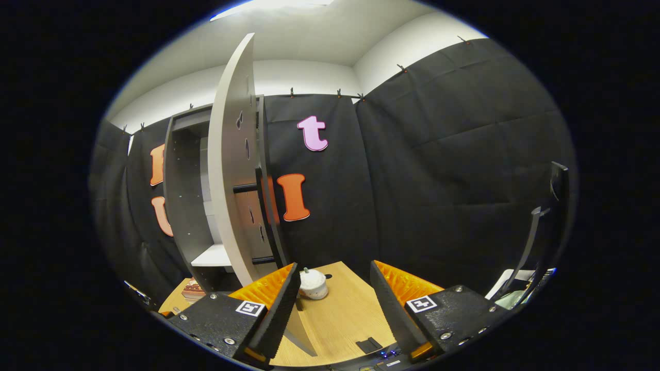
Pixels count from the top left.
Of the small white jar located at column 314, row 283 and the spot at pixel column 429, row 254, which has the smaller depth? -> small white jar located at column 314, row 283
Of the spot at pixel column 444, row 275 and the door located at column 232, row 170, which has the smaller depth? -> door located at column 232, row 170
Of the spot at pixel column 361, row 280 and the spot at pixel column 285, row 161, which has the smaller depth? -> spot at pixel column 361, row 280
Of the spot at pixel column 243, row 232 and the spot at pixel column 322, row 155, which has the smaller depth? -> spot at pixel column 243, row 232
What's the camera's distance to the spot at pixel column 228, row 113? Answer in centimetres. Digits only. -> 11.8
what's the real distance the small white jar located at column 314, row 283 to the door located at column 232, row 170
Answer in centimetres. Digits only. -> 52.1
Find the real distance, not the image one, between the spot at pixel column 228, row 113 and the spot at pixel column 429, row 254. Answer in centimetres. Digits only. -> 88.4
